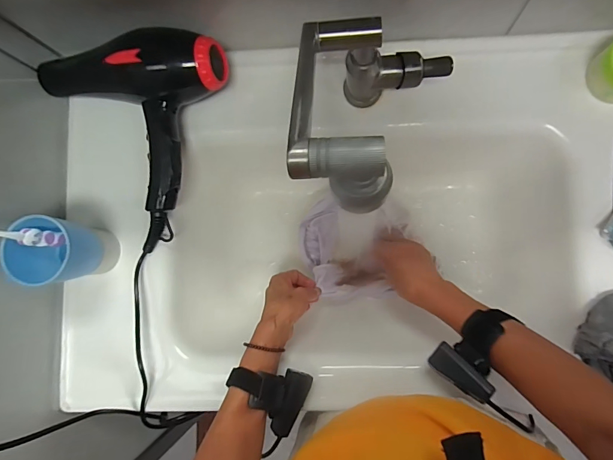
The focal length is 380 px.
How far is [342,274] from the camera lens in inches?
22.78

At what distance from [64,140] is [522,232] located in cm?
63.8

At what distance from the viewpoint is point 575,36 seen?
437 mm

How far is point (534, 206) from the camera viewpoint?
1.632 ft

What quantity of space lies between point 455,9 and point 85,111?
497 mm

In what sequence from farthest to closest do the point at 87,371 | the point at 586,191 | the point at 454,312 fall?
the point at 87,371 > the point at 586,191 > the point at 454,312

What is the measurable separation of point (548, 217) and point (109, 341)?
60.7cm

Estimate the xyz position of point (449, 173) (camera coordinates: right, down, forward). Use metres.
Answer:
(0.224, -0.088, 0.569)

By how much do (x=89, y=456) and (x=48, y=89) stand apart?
0.505m

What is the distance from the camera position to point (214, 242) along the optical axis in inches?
22.50

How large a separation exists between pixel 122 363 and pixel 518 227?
58.8 cm

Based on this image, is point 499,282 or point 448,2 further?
point 499,282

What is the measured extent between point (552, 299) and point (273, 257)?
41.3cm

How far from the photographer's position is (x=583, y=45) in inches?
17.18

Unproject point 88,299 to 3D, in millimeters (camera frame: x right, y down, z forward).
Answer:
(-278, 89, 505)

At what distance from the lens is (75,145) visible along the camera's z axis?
1.731 ft

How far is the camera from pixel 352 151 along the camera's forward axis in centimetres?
23.9

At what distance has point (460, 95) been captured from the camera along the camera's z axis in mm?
503

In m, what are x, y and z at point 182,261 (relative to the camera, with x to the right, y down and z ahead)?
(-0.172, 0.044, 0.541)

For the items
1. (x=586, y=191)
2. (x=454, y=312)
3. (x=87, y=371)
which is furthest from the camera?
(x=87, y=371)

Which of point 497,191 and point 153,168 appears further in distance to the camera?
point 497,191

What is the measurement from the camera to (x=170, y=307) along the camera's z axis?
1.717 ft
